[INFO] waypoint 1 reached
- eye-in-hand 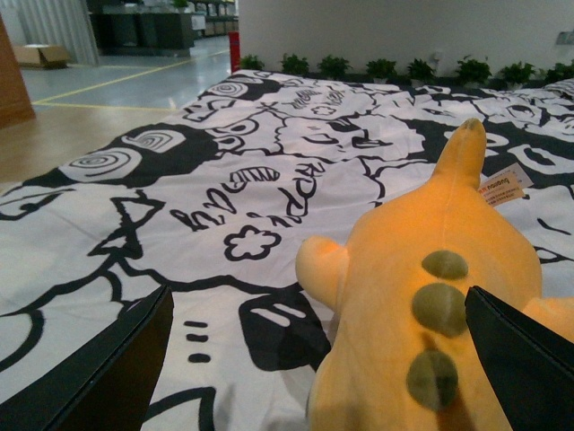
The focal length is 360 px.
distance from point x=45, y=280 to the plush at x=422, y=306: 32.8 centimetres
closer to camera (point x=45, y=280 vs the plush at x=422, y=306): the plush at x=422, y=306
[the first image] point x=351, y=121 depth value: 83.1 centimetres
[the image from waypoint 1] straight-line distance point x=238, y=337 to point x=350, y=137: 55.1 centimetres
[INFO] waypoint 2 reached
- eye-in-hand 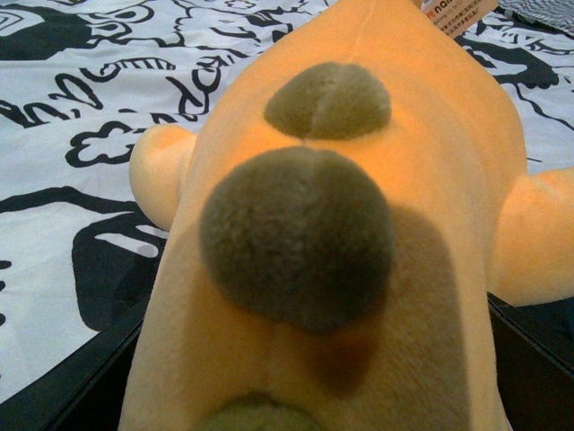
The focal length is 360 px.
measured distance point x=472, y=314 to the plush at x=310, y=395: 3.4 centimetres
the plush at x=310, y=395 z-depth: 5.8 centimetres
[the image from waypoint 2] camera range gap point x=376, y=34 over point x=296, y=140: 4.1 centimetres
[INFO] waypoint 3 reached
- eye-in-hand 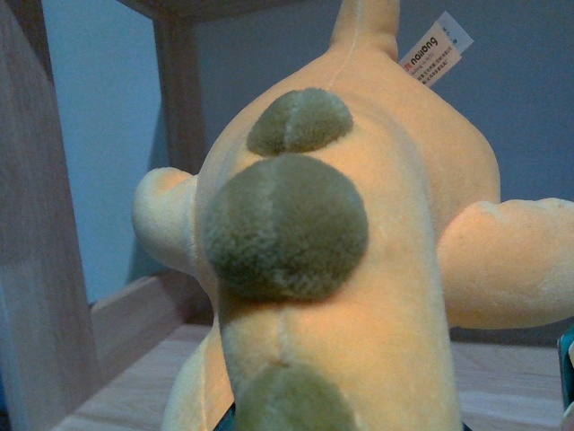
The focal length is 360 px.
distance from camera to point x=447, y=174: 11.4 centimetres
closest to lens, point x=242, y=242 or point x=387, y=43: point x=242, y=242
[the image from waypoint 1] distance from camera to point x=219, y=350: 27.2 centimetres
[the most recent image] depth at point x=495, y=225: 11.5 centimetres
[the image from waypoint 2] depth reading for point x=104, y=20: 55.1 centimetres
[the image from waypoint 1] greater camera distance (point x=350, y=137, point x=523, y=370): point x=350, y=137
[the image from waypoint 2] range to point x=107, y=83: 34.2 centimetres
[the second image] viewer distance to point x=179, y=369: 6.1 centimetres
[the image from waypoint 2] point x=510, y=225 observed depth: 10.9 centimetres
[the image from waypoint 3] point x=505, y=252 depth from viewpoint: 11.2 centimetres
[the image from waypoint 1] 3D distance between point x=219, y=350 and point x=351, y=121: 67.9 centimetres
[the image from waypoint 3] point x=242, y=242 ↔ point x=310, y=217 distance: 1.2 centimetres
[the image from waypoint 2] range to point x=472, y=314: 6.7 centimetres
